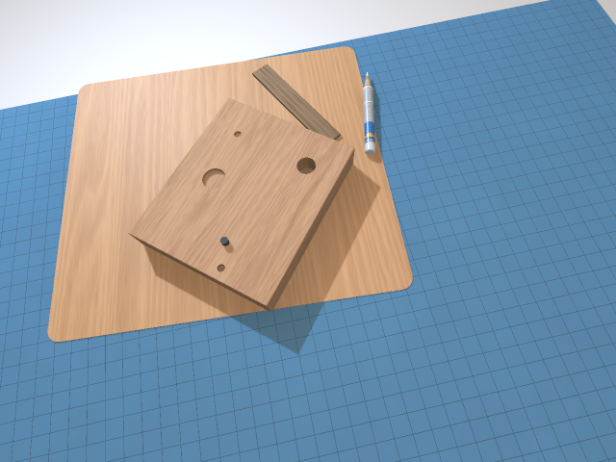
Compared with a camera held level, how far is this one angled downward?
~68 degrees.
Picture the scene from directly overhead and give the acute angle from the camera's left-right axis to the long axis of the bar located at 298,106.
~51 degrees.
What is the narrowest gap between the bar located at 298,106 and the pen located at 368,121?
~26 mm.
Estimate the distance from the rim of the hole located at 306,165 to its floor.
~19 mm.
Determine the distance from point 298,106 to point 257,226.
~164 mm.
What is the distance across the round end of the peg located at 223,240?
~7 mm.
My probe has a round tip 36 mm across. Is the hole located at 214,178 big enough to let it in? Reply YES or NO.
NO.
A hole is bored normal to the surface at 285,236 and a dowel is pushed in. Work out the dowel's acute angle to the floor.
~90 degrees.
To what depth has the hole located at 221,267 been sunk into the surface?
~5 mm.
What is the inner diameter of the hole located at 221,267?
~7 mm.
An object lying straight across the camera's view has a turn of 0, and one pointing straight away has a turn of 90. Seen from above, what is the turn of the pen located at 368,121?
~88 degrees.
